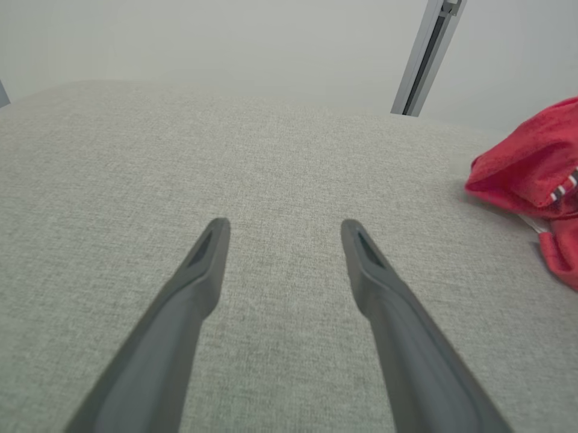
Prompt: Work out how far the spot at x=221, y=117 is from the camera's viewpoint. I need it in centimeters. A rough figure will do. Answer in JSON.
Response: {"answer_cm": 32}

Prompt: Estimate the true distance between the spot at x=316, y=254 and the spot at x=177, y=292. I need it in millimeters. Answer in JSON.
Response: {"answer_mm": 117}

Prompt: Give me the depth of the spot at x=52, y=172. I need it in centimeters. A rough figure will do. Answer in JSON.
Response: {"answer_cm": 22}

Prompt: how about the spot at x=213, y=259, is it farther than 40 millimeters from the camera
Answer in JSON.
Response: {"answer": true}

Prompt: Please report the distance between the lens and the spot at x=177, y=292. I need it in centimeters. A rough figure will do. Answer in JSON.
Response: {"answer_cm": 7}

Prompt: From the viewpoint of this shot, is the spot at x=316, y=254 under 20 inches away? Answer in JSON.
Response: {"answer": true}

